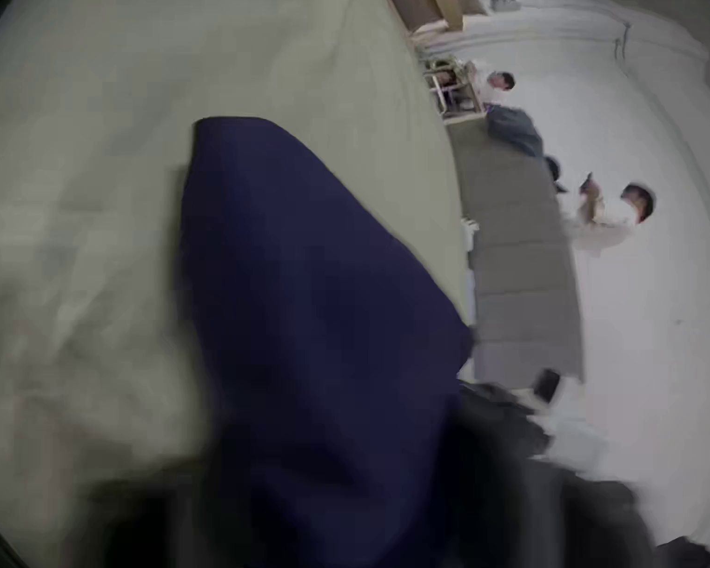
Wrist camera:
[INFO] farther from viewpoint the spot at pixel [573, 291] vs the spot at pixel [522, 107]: the spot at pixel [522, 107]
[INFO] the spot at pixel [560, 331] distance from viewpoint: 69.7 cm
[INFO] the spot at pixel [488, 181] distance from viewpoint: 87.0 cm
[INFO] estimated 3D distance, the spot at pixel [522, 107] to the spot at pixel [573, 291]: 269.6 cm
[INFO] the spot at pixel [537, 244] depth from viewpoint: 76.6 cm
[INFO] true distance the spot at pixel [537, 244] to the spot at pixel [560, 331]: 30.8 cm
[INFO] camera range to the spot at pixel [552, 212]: 76.0 cm
